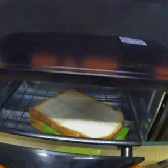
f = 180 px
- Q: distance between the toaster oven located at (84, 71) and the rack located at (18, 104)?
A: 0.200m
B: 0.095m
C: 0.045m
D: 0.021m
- A
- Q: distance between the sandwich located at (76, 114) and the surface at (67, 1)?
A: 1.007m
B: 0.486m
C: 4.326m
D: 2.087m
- B
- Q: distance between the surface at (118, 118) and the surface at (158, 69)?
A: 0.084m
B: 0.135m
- A
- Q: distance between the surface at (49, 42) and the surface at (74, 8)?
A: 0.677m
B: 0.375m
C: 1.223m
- B
